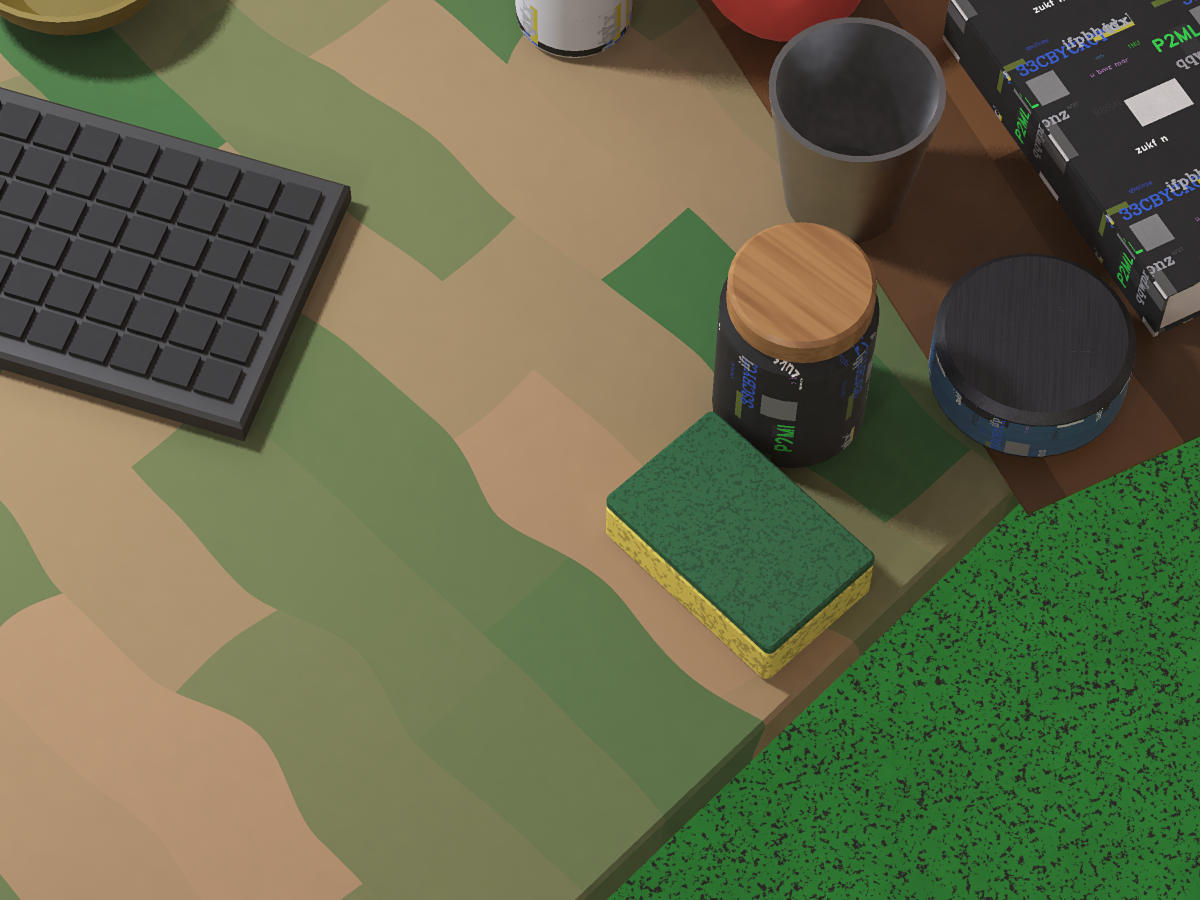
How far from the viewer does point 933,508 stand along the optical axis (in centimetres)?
139.7

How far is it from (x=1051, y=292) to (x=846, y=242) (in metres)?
0.113

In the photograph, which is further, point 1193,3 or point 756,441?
point 1193,3

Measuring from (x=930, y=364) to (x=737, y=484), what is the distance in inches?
4.30

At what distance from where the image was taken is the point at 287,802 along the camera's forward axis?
1328mm

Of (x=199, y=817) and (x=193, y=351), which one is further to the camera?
(x=193, y=351)

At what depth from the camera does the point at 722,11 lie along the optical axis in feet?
4.887

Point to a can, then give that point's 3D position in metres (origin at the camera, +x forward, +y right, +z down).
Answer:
(1031, 355), at (1.391, 0.180, -0.040)

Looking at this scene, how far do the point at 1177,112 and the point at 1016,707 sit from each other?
921 mm

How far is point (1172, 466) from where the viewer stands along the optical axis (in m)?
2.412

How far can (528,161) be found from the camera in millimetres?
1482

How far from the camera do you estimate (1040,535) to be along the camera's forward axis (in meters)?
2.383

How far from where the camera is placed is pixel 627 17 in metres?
1.504

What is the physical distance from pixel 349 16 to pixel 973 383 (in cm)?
34.7

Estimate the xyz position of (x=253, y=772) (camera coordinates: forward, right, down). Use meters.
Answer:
(1.334, -0.139, 0.129)

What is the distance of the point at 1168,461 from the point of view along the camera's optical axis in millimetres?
2414

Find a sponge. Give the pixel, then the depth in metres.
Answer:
(739, 544), 1.353 metres

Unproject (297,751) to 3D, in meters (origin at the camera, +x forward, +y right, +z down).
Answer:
(1.339, -0.122, 0.121)
